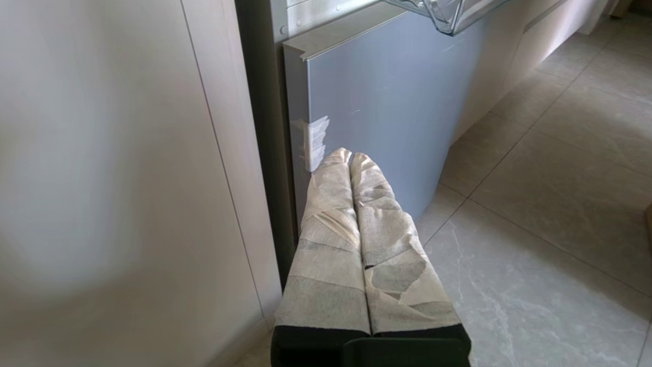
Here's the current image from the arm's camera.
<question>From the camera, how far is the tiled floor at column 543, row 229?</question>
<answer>128.8 centimeters.</answer>
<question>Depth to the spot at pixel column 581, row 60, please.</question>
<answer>219.5 centimeters.</answer>
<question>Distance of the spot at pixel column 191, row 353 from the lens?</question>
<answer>75.0 centimeters.</answer>
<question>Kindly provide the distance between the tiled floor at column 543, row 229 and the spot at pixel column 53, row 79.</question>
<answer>141.4 centimeters.</answer>
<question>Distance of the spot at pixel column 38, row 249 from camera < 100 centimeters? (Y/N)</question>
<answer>Y.</answer>
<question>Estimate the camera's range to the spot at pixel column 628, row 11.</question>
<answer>272.9 centimeters.</answer>
